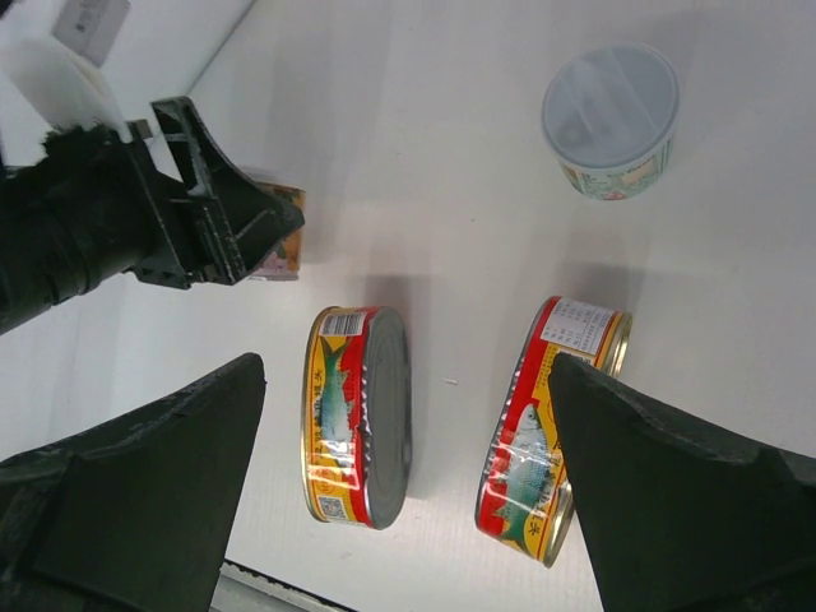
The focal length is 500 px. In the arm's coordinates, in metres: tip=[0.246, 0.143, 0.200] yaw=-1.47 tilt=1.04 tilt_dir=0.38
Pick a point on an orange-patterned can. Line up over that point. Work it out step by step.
Orange-patterned can: pixel (355, 427)
Where the gripper would land: (535, 353)
Error right in the picture ≈ -0.095 m
Error up in the picture ≈ -0.044 m
Picture right, in the arm's axes = (cos(yaw), sin(yaw)) = (cos(-1.47), sin(-1.47)) = (0.101, -0.995)
Picture up, in the arm's axes = (-sin(yaw), cos(yaw)) = (0.995, 0.101)
Move = error right × picture right + error up × picture up = -0.095 × (0.101, -0.995) + (-0.044) × (0.995, 0.101) = (-0.053, 0.090) m
Target = tip + move = (0.246, 0.143) + (-0.053, 0.090) = (0.193, 0.233) m
Length of the move = √((-0.053)² + 0.090²) = 0.104 m
Lined up before the move (within 0.02 m)? 0.104 ≥ 0.02, so no
